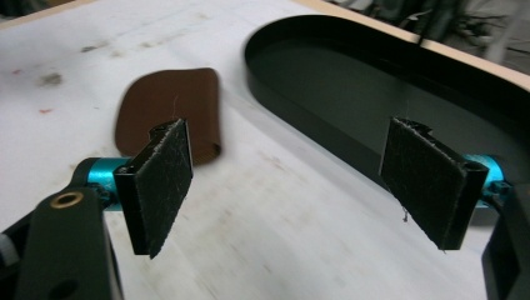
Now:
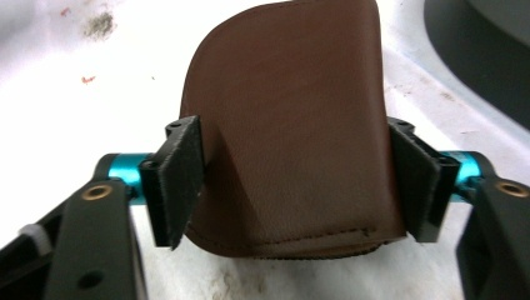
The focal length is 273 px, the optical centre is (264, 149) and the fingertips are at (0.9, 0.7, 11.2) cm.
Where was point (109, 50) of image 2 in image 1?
[61, 94]
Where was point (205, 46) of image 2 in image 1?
[129, 91]
